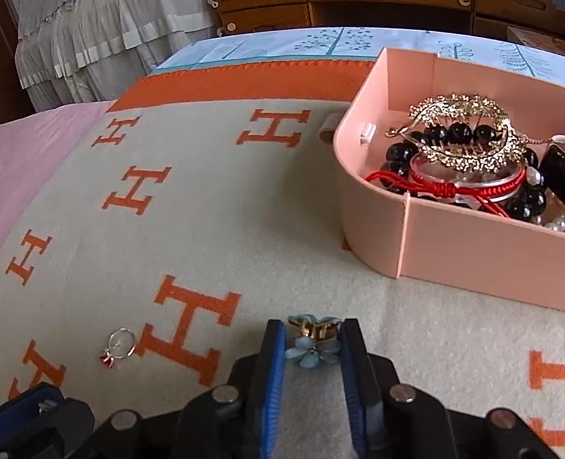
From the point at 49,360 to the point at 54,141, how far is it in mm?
714

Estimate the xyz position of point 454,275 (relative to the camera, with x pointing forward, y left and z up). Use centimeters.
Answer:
(12.0, -6.8, -1.8)

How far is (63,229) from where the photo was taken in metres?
0.216

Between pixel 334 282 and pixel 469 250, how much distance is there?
0.196ft

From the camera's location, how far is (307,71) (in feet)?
0.914

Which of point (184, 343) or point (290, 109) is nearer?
point (184, 343)

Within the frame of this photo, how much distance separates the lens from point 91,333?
152 millimetres

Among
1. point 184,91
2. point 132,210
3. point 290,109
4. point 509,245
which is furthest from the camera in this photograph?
point 184,91

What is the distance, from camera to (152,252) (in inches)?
7.00

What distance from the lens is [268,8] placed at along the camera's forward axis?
929 millimetres

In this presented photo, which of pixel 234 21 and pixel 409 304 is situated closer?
pixel 409 304

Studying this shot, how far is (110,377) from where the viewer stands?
135 millimetres

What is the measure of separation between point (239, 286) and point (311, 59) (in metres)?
0.251

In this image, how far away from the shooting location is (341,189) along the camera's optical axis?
130 millimetres

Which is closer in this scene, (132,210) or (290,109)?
(132,210)

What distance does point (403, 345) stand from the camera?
0.118 meters

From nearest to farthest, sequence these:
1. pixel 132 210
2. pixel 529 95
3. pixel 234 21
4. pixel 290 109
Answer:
pixel 529 95
pixel 132 210
pixel 290 109
pixel 234 21

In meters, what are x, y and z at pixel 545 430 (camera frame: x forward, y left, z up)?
(0.079, -0.097, -0.075)

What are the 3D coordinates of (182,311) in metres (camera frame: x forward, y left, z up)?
(0.150, 0.048, -0.038)

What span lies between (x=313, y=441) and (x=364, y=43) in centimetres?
35.2

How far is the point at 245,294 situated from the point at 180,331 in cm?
3.5

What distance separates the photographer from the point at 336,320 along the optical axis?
0.409 feet

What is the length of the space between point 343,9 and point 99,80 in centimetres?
107.7
